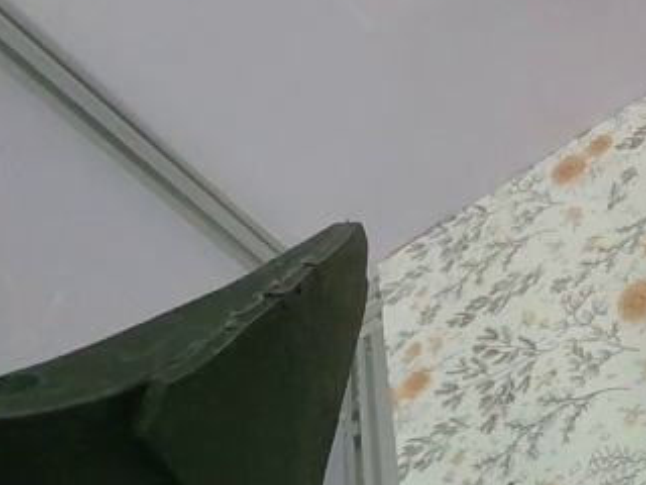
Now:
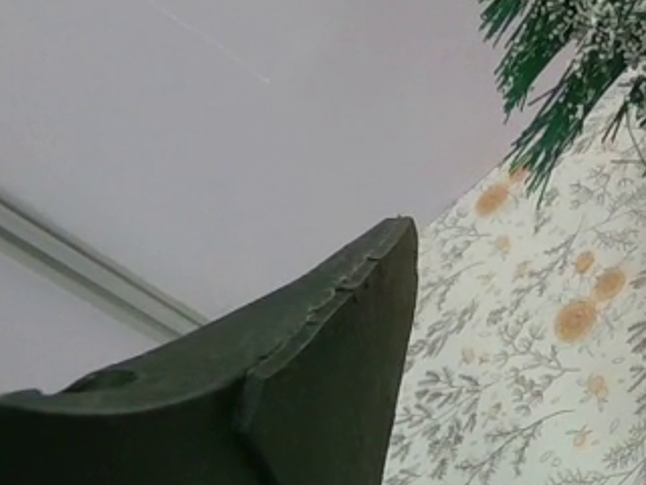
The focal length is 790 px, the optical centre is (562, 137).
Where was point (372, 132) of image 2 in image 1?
[462, 88]
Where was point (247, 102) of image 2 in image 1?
[348, 43]
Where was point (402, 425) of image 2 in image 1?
[457, 375]
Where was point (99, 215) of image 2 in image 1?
[197, 132]
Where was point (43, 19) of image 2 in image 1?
out of view
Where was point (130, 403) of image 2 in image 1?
on the gripper
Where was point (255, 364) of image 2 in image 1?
on the gripper
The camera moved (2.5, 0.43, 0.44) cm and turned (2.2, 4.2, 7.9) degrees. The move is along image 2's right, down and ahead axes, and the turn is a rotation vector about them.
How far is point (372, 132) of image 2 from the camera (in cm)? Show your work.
Match in image 1: (462, 88)
Lens distortion: small
Corrected for the turn = (462, 88) rotated by (-2.2, -4.2, -7.9) degrees = (399, 136)
Shift in x = 399 - 372 = 27 px
Pixels from centre = 399 - 562 = -163 px
Depth = (focal length * move right - pixels from centre * move ahead) / shift = (790 * 2.5 - (-163) * 0.44) / 27 = (1975 - (-71.72)) / 27 = 2046.72 / 27 = 75.8 cm
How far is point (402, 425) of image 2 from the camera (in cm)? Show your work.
Match in image 1: (457, 375)
Lens distortion: small
Corrected for the turn = (457, 375) rotated by (-2.2, -4.2, -7.9) degrees = (433, 428)
Shift in x = 433 - 402 = 31 px
Pixels from centre = 433 - 562 = -129 px
Depth = (focal length * move right - pixels from centre * move ahead) / shift = (790 * 2.5 - (-129) * 0.44) / 31 = (1975 - (-56.76)) / 31 = 2031.76 / 31 = 65.5 cm
